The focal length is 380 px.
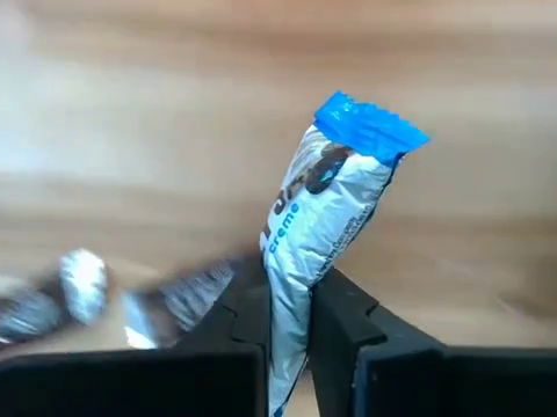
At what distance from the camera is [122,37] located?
0.498 feet

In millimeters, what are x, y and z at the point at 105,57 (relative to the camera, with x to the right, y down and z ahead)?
(-73, -64, 154)

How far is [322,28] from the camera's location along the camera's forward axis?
14.0 centimetres

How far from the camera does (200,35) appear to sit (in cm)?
14.7

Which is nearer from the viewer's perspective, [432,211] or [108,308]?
[432,211]

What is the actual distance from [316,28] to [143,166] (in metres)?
0.089

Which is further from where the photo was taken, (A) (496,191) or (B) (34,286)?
(B) (34,286)

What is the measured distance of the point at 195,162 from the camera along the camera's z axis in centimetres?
15.5

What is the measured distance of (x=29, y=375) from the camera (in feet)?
0.111

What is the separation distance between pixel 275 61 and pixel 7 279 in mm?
167

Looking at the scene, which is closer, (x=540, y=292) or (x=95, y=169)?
(x=540, y=292)

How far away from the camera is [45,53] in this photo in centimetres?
15.8

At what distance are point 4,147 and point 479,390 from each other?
20.4 cm

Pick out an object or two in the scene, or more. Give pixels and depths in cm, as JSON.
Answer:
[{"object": "silvery blue-white candy bar", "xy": [326, 203], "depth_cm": 8.7}]

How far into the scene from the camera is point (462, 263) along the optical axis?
14.5cm

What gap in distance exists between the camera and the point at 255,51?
0.475 feet

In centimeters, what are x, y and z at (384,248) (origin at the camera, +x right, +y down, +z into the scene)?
(4.1, 1.6, 14.9)

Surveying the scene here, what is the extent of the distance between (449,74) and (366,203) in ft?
0.266
